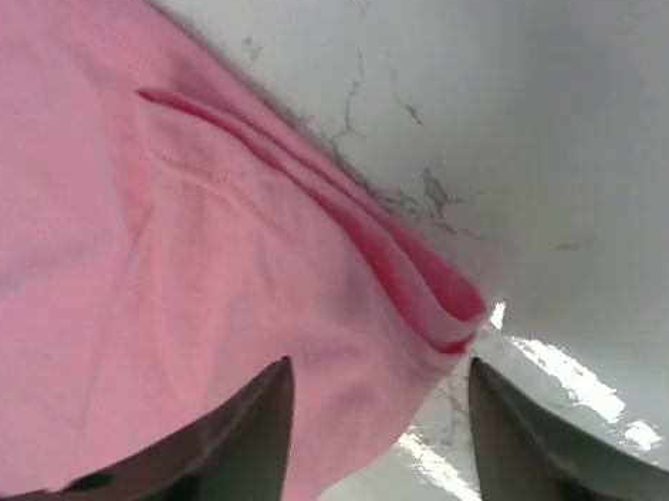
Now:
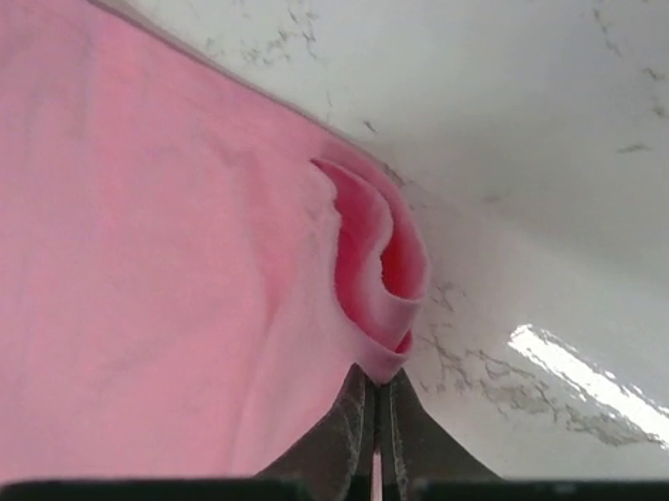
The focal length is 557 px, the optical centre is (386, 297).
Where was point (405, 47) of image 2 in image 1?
[489, 15]
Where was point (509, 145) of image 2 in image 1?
[608, 184]
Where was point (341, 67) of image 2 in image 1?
[386, 22]
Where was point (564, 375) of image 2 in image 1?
hidden
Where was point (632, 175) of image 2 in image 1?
out of view
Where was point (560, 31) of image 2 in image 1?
out of view
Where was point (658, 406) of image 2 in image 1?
out of view
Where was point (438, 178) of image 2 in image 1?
[498, 203]
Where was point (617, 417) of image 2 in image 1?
out of view
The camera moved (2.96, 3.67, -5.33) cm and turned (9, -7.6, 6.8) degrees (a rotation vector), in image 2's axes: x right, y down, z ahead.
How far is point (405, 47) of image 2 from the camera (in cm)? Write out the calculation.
Same point in image 1: (489, 15)
Lens distortion: small
With the camera's turn undone = (489, 15) rotated by (-9, 7.6, -6.8) degrees = (530, 97)
Parallax in x = 530 - 405 = 125 px
Pixels from centre = 530 - 386 = 144 px
Depth = (focal length * move right - pixels from centre * move ahead) / parallax = (557 * 2.96 - 144 * (-5.33)) / 125 = (1648.72 - (-767.52)) / 125 = 2416.24 / 125 = 19.3 cm
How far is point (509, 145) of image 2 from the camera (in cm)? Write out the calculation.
Same point in image 1: (608, 184)
Lens distortion: small
With the camera's turn undone = (608, 184) rotated by (-9, 7.6, -6.8) degrees = (682, 238)
Parallax in x = 682 - 509 = 173 px
Pixels from centre = 682 - 386 = 296 px
Depth = (focal length * move right - pixels from centre * move ahead) / parallax = (557 * 2.96 - 296 * (-5.33)) / 173 = (1648.72 - (-1577.68)) / 173 = 3226.4 / 173 = 18.6 cm
